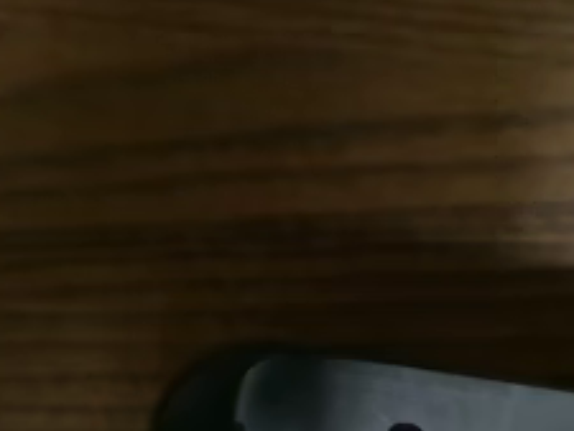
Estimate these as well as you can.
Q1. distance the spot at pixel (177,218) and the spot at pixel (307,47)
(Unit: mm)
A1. Approx. 52 mm.

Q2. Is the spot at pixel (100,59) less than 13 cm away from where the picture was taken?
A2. No.

